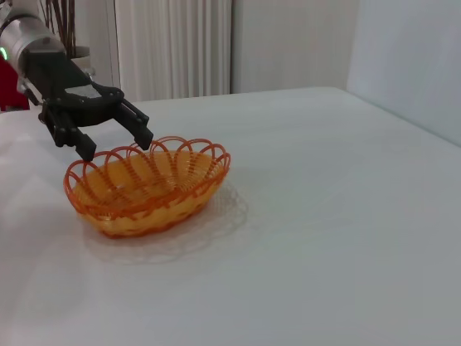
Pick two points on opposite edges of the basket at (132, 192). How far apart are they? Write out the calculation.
True size ~ 15.4 cm
Edge pixels: (72, 204), (228, 168)
Apparent size = sqrt((228 - 72)**2 + (204 - 168)**2) = 160 px
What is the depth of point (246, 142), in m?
0.677
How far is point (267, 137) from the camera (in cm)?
69.3
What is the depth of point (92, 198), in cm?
50.1
